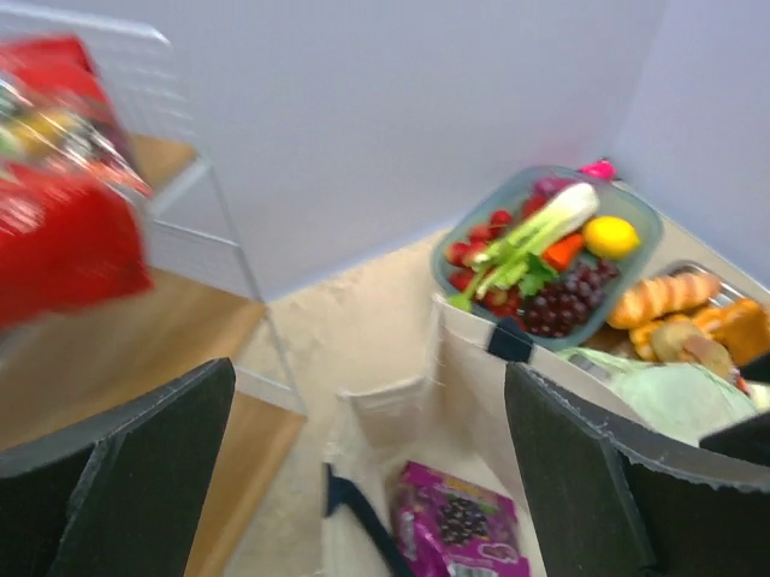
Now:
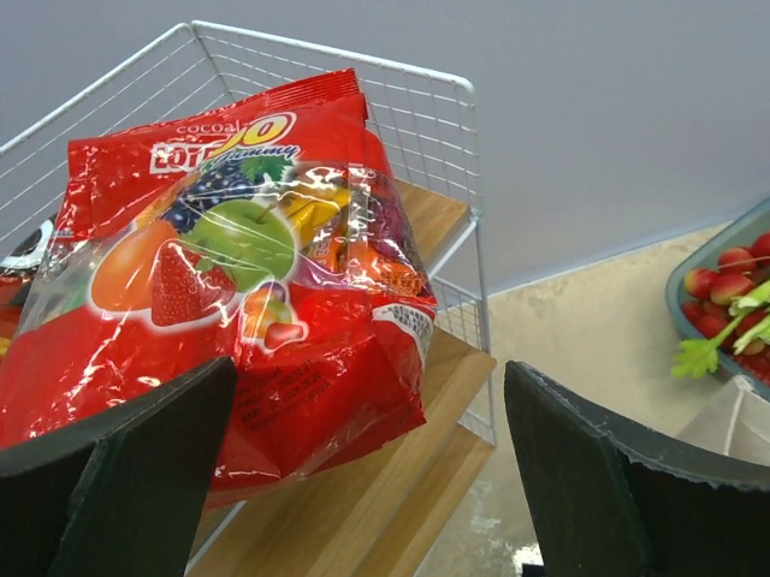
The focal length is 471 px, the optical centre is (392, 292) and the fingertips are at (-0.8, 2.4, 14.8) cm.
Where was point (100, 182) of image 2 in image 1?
out of view
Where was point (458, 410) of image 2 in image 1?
[232, 350]
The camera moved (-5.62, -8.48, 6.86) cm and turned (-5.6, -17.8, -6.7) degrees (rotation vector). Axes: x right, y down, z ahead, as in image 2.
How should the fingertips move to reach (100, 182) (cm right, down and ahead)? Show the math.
Same point in image 1: out of view, so can't triangulate
Depth by eye ≈ 18.4 cm
Right of the camera ≈ -11.6 cm
Down from the camera ≈ -4.4 cm
From the fingertips = (right, down, depth) - fingertips = (-11.6, -4.4, 18.4) - (-0.8, 2.4, 14.8) = (-10.8, -6.8, 3.6) cm
Between the fingers? no
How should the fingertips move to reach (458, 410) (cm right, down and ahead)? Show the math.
Same point in image 1: (232, 350)
Lens distortion: small
Without the rotation = (232, 350) rotated by (5.6, 17.8, 6.7) degrees = (382, 292)
Shift in y = 292 - 410 = -118 px
Pixels from centre = 292 - 292 = 0 px
Depth = (focal length × move down - pixels from centre × move ahead) / shift = (471 × (-8.48) - 0 × 6.86) / (-118) = (-3994.08 - 0) / (-118) = -3994.08 / (-118) = 33.8 cm
Right of the camera = (x - centre x) × depth / focal length = (458 - 392) × 33.8 / 471 = 4.7 cm
Down from the camera = (y - centre y) × depth / focal length = (410 - 292) × 33.8 / 471 = 8.5 cm
From the fingertips = (right, down, depth) - fingertips = (4.7, 8.5, 33.8) - (-0.8, 2.4, 14.8) = (5.5, 6.1, 19.0) cm
Between the fingers? no
